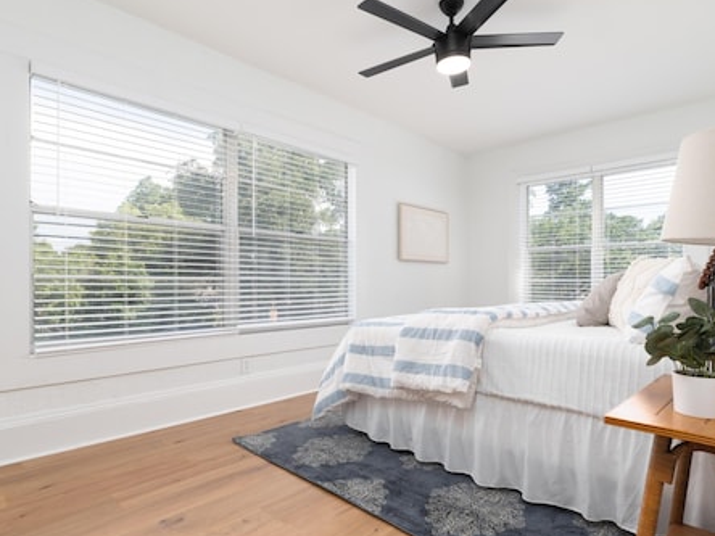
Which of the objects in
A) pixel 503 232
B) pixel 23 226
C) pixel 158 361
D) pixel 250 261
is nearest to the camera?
pixel 23 226

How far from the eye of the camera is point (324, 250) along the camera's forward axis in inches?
154

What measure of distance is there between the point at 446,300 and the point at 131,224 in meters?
3.48

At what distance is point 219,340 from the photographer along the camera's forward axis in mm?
3122

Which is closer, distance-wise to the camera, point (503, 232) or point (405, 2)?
point (405, 2)

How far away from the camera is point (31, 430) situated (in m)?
2.33

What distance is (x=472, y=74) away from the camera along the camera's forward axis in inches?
134

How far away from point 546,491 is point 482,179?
418 centimetres

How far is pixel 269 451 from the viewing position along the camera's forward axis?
229 centimetres

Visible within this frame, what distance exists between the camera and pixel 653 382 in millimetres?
1423

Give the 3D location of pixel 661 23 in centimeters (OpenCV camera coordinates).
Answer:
(192, -154, 271)

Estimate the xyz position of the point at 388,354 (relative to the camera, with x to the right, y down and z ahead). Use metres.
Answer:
(0.17, 0.47, 2.26)

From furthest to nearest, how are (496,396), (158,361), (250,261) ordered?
(250,261)
(158,361)
(496,396)

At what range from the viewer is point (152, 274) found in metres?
2.85

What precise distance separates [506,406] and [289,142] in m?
2.68

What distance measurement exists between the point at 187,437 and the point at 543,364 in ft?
6.80

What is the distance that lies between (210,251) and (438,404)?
195 cm

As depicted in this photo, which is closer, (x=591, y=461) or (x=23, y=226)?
(x=591, y=461)

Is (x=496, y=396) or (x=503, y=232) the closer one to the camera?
(x=496, y=396)

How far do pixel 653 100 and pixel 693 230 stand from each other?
11.5ft

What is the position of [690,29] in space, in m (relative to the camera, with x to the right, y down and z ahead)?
(2.15, -1.53, 2.76)

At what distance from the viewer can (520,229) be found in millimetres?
4915

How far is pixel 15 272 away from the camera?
233 cm
